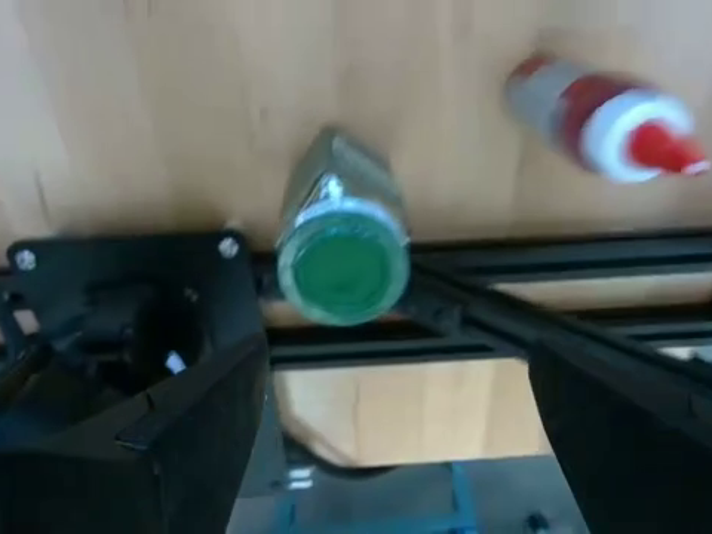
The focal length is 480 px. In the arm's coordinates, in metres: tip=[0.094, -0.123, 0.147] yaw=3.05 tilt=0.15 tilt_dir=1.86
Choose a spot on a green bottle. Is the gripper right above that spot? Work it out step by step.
Green bottle: pixel (343, 267)
Where the gripper would land: (373, 246)
Offset right in the picture ≈ -0.011 m
Offset up in the picture ≈ -0.008 m
Picture right, in the arm's axes = (cos(yaw), sin(yaw)) = (cos(3.05), sin(3.05)) = (-0.996, 0.091)
Picture up, in the arm's axes = (-sin(yaw), cos(yaw)) = (-0.091, -0.996)
Move = offset right × picture right + offset up × picture up = -0.011 × (-0.996, 0.091) + (-0.008) × (-0.091, -0.996) = (0.012, 0.007) m
Goal = tip + move = (0.094, -0.123) + (0.012, 0.007) = (0.106, -0.116) m
Distance to move = √(0.012² + 0.007²) = 0.014 m
Lined up (within 0.02 m)? 0.014 < 0.02, so yes
